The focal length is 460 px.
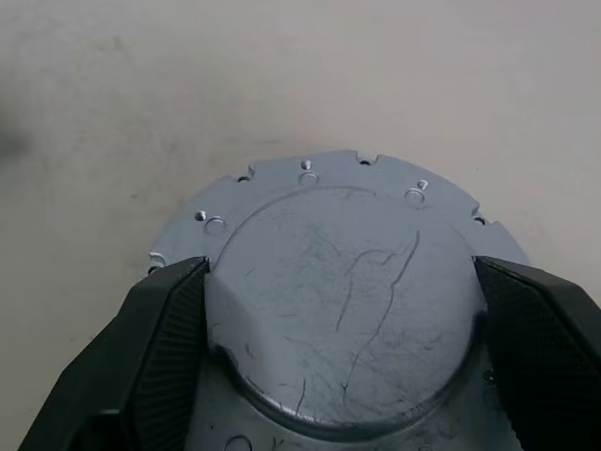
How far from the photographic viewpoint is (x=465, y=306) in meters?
0.093

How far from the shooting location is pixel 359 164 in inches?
4.50

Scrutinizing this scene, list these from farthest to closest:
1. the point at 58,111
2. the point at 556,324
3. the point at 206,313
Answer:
the point at 58,111, the point at 206,313, the point at 556,324

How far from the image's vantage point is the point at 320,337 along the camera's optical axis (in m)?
0.089

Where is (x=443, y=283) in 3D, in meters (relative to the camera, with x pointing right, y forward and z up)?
(0.030, 0.096, -0.012)

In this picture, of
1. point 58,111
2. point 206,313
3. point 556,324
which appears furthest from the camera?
point 58,111

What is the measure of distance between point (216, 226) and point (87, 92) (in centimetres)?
9.8

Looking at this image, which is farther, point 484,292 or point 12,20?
point 12,20

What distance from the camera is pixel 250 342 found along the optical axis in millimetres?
88

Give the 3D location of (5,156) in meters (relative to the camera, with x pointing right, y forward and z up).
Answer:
(-0.098, 0.148, 0.023)

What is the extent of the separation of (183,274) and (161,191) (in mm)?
69

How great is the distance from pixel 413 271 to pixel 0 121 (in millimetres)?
148

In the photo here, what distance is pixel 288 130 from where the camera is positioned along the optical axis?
0.532 feet

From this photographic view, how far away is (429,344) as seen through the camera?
89mm

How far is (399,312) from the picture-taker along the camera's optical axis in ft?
0.302

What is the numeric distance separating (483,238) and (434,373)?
35 mm

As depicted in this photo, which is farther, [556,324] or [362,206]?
[362,206]

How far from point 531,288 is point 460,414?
0.088 ft

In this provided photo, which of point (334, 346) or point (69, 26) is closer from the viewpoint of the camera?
point (334, 346)

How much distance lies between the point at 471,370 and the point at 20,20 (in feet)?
0.682

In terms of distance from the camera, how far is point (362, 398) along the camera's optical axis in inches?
3.26

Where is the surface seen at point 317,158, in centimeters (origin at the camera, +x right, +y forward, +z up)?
(0.4, 11.5, 1.7)

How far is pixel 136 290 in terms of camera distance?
0.249 ft
